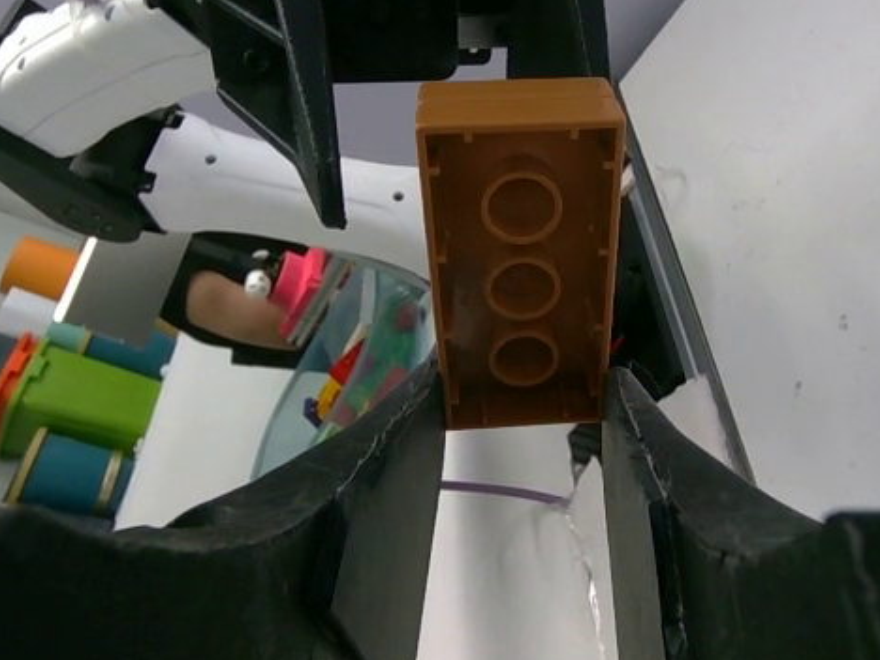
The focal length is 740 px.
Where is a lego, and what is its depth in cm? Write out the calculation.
Pixel: (521, 258)
Endpoints: (429, 258), (617, 249)
Apparent size = √((617 − 429)² + (258 − 249)²) = 188 px
Real size ≈ 3.2 cm
Distance = focal length × real size ÷ apparent size = 740 × 3.2 ÷ 188 = 12.6 cm
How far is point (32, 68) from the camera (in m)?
0.369
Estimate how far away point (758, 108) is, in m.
0.507
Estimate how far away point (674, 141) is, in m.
0.585
